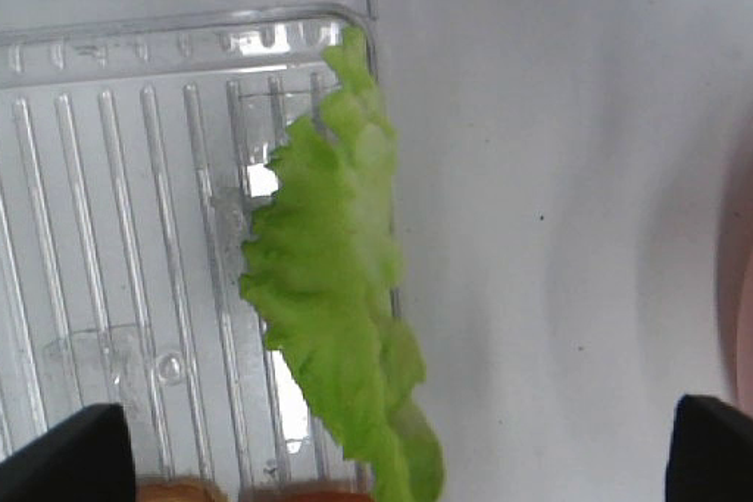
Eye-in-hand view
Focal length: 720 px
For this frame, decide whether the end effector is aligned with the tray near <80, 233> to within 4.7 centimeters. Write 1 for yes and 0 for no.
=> 0
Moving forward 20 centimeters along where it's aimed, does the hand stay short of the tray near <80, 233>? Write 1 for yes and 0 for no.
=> 0
